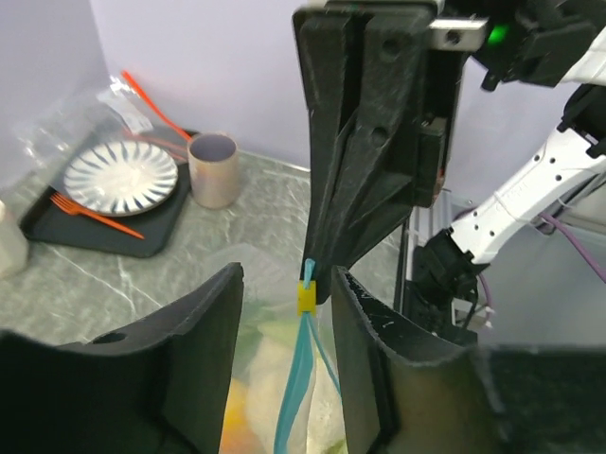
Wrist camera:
- need distance the spot at 227,273 to the spot at 41,225
A. 982 mm
B. 2221 mm
C. 653 mm
D. 1477 mm
- C. 653 mm
- Is the spot at 41,225 farther from the camera than the spot at 432,355, or is it the other way around?
A. the spot at 41,225
B. the spot at 432,355
- A. the spot at 41,225
- How big is the depth gap between the spot at 565,288 and the spot at 450,100?
A. 771 mm
B. 532 mm
- B. 532 mm
